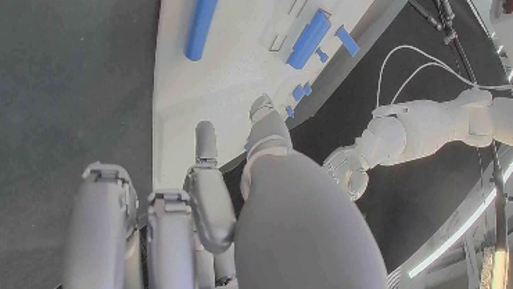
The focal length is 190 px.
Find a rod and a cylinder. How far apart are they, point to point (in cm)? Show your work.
Rod: pixel (204, 13), depth ≈ 9.4 cm
Cylinder: pixel (308, 39), depth ≈ 17.6 cm
Offset across the image ≈ 10.1 cm
Depth offset = 17.6 - 9.4 = 8.2 cm
Straight-line distance = √(offset across the image² + depth offset²) = √(10.1² + 8.2²) = 13.0 cm
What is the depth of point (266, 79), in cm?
24.8
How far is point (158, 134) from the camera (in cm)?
18.1
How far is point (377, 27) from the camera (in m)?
0.41
